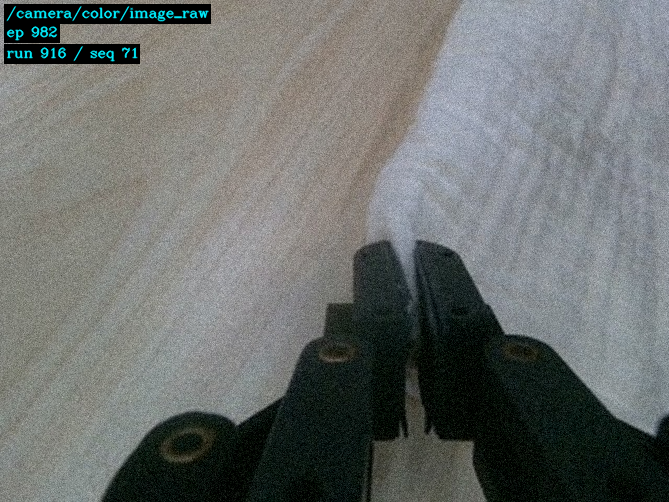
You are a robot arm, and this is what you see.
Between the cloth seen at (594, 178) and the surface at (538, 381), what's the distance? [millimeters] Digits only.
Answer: 113
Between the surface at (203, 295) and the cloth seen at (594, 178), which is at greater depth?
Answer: cloth seen at (594, 178)
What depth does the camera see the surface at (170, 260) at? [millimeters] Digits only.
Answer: 112
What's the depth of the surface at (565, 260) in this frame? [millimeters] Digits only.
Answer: 120
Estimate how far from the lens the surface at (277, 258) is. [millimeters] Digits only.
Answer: 117
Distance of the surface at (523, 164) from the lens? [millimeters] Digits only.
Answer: 140
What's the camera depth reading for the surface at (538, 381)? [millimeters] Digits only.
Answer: 61
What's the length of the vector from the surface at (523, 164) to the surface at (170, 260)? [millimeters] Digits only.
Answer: 108
